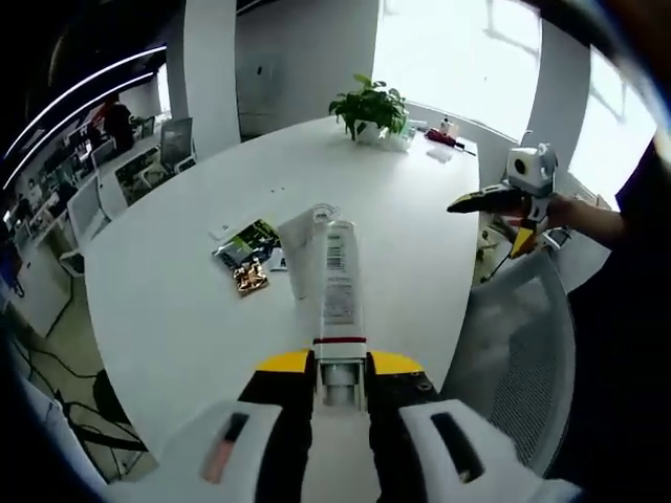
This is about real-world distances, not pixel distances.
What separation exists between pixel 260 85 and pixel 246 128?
0.879 meters

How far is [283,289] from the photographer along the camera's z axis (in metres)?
0.409

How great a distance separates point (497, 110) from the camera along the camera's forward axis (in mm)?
1476

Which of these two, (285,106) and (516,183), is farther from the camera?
(285,106)

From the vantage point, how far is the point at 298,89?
2.354 meters

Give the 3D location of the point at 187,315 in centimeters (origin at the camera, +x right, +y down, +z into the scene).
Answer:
(-29.8, 12.5, 34.5)

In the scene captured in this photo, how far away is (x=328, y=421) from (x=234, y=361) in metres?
0.178

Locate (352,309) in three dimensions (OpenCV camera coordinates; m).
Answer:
(0.007, 0.030, 0.114)

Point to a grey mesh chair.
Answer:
(514,350)

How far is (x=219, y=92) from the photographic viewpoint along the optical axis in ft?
6.273

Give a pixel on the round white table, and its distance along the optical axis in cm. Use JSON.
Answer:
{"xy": [178, 314], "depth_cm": 34.3}

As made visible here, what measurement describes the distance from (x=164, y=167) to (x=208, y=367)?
7.001 feet

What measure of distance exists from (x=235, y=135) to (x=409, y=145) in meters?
2.552

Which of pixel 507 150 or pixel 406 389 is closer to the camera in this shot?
pixel 406 389

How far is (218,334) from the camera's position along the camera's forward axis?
33.0 centimetres

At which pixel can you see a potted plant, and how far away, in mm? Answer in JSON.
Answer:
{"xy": [369, 107], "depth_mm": 855}

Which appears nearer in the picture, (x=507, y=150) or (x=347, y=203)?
(x=347, y=203)

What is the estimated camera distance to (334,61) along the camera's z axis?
1.909 meters

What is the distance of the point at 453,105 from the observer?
172.6cm

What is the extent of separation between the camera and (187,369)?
0.896 feet

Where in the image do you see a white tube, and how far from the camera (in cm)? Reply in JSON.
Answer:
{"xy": [341, 283], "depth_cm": 12.2}
